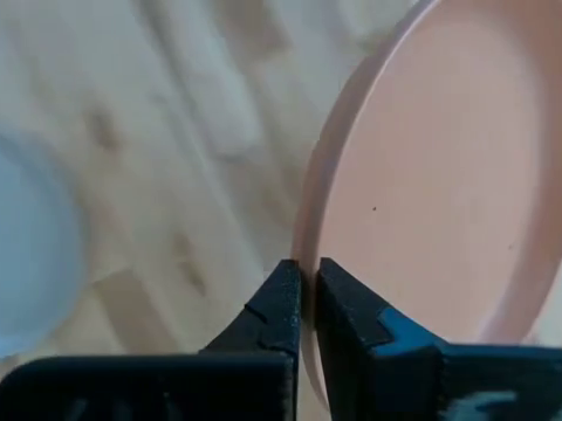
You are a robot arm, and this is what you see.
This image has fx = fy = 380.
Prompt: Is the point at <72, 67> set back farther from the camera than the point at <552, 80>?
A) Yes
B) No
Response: A

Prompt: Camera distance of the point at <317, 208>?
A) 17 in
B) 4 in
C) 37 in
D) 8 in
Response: B

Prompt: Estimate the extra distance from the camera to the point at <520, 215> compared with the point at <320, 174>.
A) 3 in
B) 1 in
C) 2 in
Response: A

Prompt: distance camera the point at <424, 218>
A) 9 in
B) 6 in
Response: B

